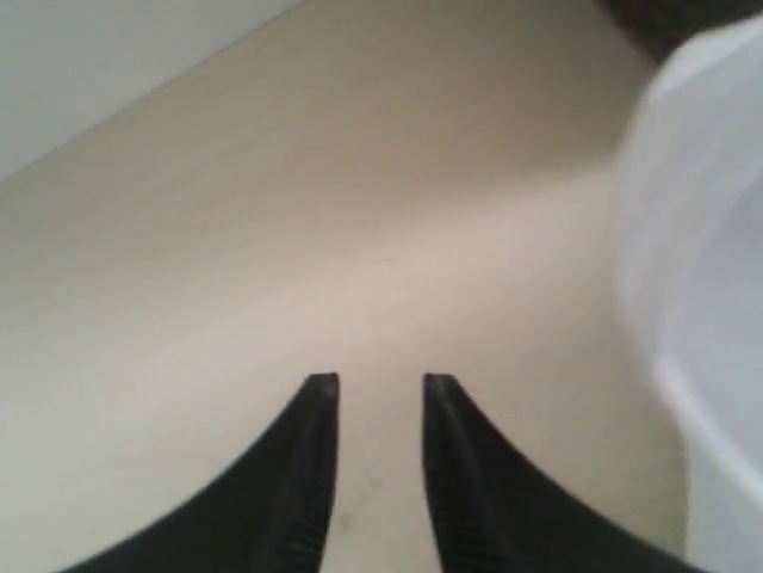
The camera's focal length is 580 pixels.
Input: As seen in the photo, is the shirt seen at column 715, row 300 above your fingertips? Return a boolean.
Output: True
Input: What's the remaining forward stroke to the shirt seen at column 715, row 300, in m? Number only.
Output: 0.11
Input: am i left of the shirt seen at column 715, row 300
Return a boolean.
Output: True
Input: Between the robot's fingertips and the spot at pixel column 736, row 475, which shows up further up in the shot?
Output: The robot's fingertips
